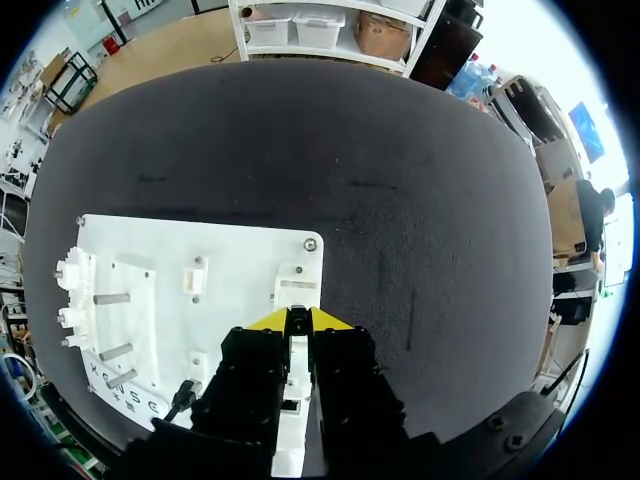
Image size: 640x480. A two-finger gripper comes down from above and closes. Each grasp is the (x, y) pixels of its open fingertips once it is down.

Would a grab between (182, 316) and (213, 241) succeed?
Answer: Yes

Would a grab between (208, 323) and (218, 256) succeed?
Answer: No

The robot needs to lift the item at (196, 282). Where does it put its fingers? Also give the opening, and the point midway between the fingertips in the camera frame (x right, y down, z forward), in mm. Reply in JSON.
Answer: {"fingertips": [[190, 312], [200, 246]], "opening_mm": 53, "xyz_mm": [-87, 35, 143]}

